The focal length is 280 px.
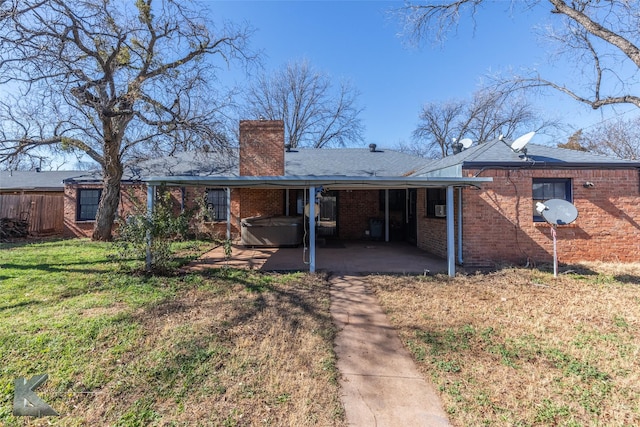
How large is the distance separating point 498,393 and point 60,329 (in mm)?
5027

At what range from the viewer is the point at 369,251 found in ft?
31.2

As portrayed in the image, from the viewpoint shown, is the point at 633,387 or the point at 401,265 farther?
the point at 401,265

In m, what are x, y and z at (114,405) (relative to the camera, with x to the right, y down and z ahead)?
(-1.69, 1.58, 2.28)

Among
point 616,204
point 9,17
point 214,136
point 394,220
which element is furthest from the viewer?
point 394,220

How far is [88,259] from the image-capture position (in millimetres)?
7637

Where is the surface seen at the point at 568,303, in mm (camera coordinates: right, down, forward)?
(4172, 1511, 4645)

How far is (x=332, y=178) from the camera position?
598cm

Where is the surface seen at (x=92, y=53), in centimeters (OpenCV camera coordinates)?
(-647, -455, 787)

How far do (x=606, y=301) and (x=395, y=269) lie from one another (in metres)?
3.70

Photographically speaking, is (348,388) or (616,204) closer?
(348,388)

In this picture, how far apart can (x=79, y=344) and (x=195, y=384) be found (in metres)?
1.75

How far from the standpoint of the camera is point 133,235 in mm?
5871

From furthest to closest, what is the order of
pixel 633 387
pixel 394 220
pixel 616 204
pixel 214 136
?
pixel 394 220 → pixel 214 136 → pixel 616 204 → pixel 633 387

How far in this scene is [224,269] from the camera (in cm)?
643

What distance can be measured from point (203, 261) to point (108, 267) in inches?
84.1

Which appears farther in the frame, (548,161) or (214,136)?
(214,136)

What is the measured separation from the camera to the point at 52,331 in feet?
11.4

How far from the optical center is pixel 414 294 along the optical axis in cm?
508

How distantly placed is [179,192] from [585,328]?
1342 centimetres

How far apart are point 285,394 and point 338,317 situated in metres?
1.84

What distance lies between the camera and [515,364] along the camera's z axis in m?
2.91

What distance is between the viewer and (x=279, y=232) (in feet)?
33.3
